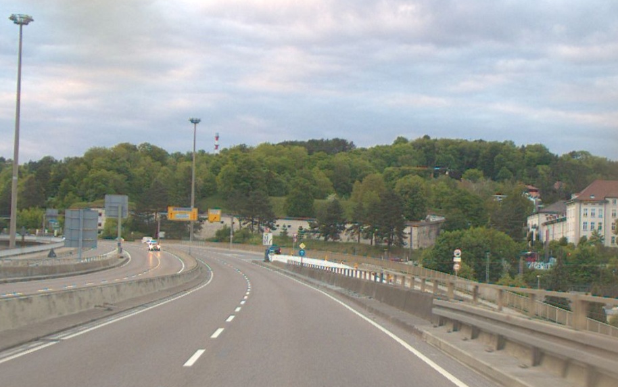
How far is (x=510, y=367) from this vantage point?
1440 cm

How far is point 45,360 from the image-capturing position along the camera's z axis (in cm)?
1702

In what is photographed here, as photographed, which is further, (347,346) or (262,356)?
(347,346)

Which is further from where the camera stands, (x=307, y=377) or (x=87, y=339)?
(x=87, y=339)

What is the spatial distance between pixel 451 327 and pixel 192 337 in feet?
17.8

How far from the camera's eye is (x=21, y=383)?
13.7 metres

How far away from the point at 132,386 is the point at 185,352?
5009mm

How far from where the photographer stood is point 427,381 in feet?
47.1

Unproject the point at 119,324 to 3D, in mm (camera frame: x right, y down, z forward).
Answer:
(-4630, 3053, 26625)

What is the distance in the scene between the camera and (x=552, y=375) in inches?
526

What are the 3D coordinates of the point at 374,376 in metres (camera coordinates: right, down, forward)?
(0.91, 2.40, 14.92)

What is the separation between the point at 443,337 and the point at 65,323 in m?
9.47

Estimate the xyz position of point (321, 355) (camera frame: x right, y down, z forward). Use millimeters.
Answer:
(209, 2578, 18094)

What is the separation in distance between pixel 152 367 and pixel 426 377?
4123mm

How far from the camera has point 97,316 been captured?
93.3ft

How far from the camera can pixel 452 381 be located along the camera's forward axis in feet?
46.6

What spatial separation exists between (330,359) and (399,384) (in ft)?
12.3

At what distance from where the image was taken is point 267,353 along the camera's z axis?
18.7m

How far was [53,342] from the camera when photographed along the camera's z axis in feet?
68.2

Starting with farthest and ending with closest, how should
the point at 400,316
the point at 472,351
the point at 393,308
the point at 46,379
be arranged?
the point at 393,308 → the point at 400,316 → the point at 472,351 → the point at 46,379

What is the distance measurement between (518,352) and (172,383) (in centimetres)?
541

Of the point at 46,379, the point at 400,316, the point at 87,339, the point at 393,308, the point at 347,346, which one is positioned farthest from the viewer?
the point at 393,308
